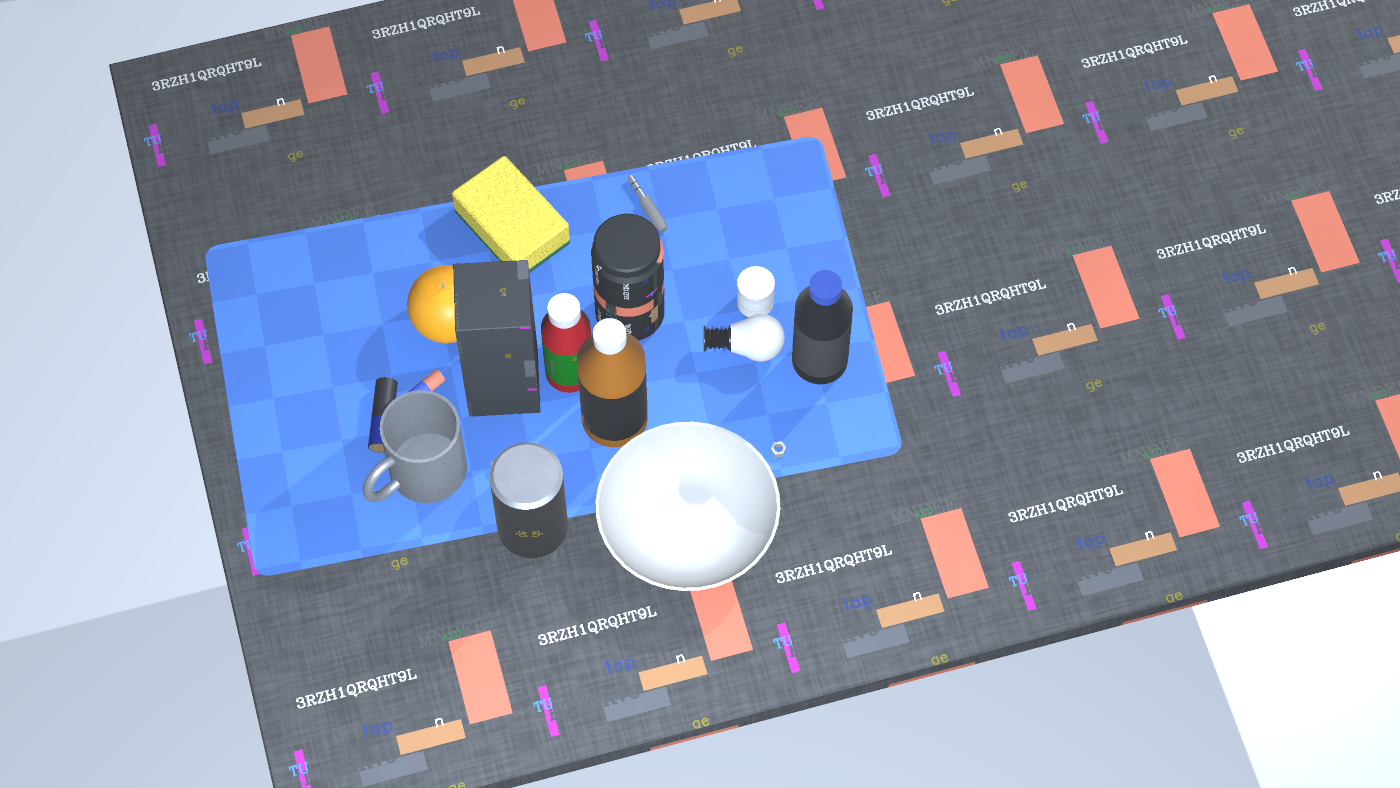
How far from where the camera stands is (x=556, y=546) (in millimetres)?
2767

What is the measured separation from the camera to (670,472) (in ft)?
9.196

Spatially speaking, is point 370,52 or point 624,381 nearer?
point 624,381

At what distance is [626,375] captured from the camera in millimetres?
2707

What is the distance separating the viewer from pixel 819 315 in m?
2.743

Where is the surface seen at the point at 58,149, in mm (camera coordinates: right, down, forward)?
(-849, -324, 3953)

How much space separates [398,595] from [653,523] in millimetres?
245

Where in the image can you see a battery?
[379, 405]

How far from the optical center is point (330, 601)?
2.755m

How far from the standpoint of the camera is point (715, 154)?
9.718 feet

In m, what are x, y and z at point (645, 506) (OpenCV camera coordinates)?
(-0.051, 0.105, 2.791)

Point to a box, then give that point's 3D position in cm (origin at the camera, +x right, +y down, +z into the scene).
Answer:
[496, 337], at (-18.3, -5.1, 269.1)

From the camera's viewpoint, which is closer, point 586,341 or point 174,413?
point 586,341

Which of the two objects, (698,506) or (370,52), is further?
(370,52)

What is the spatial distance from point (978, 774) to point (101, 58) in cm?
151.9

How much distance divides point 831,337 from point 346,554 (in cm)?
49.3

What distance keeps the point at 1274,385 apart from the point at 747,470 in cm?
51.4

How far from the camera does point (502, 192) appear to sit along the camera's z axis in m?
2.900

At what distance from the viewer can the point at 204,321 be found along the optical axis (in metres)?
2.882
